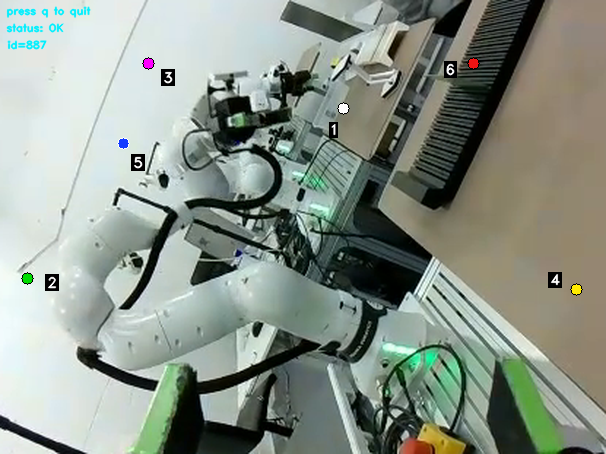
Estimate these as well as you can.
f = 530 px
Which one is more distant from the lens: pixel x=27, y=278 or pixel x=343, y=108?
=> pixel x=27, y=278
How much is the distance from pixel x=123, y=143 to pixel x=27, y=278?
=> 1.62 m
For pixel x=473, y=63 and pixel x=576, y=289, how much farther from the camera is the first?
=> 0.40 m
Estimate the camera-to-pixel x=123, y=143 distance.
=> 4.95 m
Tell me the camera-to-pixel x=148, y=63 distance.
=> 4.78 m
